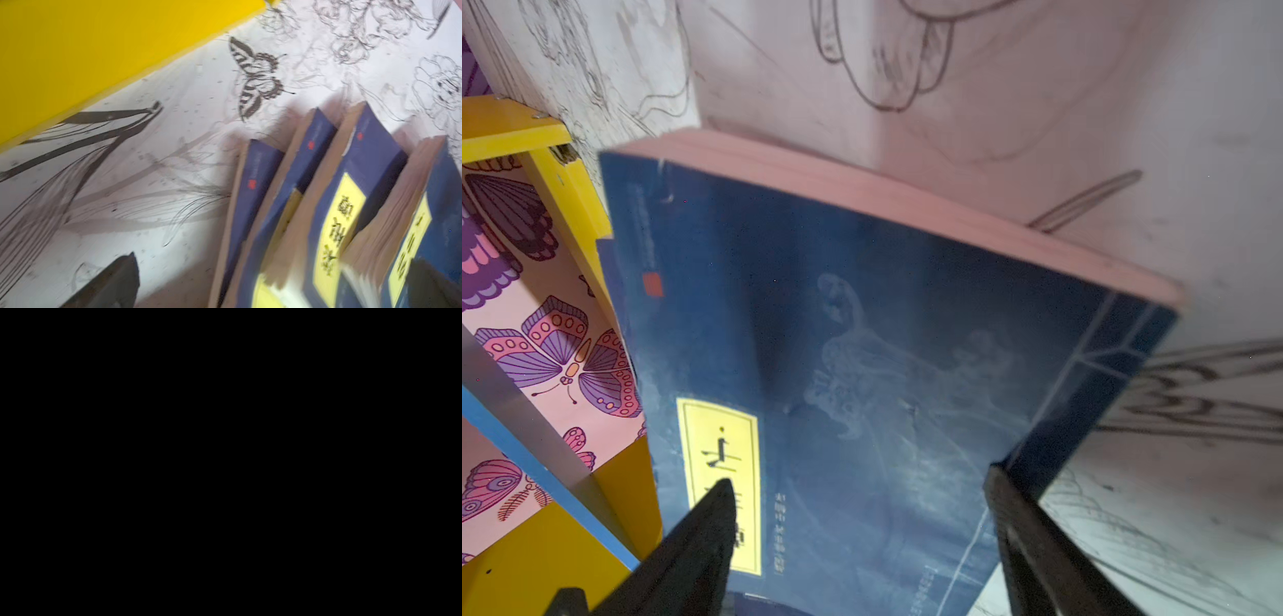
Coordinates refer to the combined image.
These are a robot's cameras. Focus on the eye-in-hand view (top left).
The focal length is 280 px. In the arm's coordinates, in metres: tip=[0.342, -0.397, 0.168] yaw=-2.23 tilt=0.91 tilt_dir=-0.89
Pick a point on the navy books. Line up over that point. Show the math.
Navy books: at (362, 200)
Going straight down, the gripper lands at: (223, 260)
Gap right in the picture ≈ 0.114 m
Gap up in the picture ≈ 0.040 m
Picture right, in the arm's axes = (cos(yaw), sin(yaw)) = (cos(-2.23), sin(-2.23)) = (-0.612, -0.790)
Picture up, in the arm's axes = (-sin(yaw), cos(yaw)) = (0.790, -0.612)
Move = gap right × picture right + gap up × picture up = 0.114 × (-0.612, -0.790) + 0.040 × (0.790, -0.612) = (-0.038, -0.115) m
Target = tip + move = (0.342, -0.397) + (-0.038, -0.115) = (0.304, -0.512) m
Distance to move = √((-0.038)² + (-0.115)²) = 0.121 m
Lined up to begin with (within 0.02 m)? 0.121 ≥ 0.02, so no
